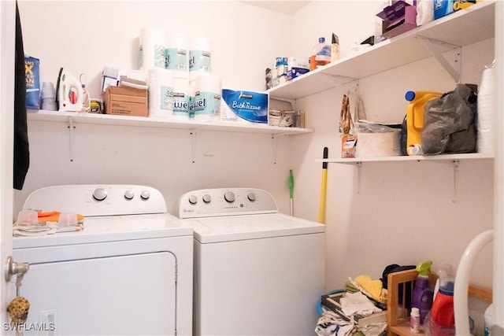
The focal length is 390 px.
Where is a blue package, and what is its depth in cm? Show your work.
Pixel: (32, 82)
Edge pixels: (31, 57), (33, 108)
Size in pixels = sqrt((33 - 31)**2 + (108 - 57)**2) = 51 px
Physical size ~ 26.2 cm
Depth = focal length * physical size / size in pixels = 390 * 26.2 / 51 = 200.4 cm
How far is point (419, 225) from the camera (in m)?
2.021
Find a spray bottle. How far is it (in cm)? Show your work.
Pixel: (422, 290)
Edge pixels: (420, 324), (424, 261)
Size in pixels = sqrt((424 - 420)**2 + (324 - 261)**2) = 63 px
Physical size ~ 29.6 cm
Depth = focal length * physical size / size in pixels = 390 * 29.6 / 63 = 183.2 cm
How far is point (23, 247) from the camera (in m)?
1.655
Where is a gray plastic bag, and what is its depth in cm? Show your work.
Pixel: (451, 122)
Edge pixels: (435, 154), (469, 84)
Size in pixels = sqrt((469 - 435)**2 + (154 - 84)**2) = 78 px
Physical size ~ 30.5 cm
Depth = focal length * physical size / size in pixels = 390 * 30.5 / 78 = 152.5 cm
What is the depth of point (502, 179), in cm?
97.8
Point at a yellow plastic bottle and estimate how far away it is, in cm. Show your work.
Pixel: (416, 118)
Edge pixels: (410, 154), (420, 91)
Size in pixels = sqrt((420 - 410)**2 + (154 - 91)**2) = 64 px
Physical size ~ 27.6 cm
Depth = focal length * physical size / size in pixels = 390 * 27.6 / 64 = 168.2 cm
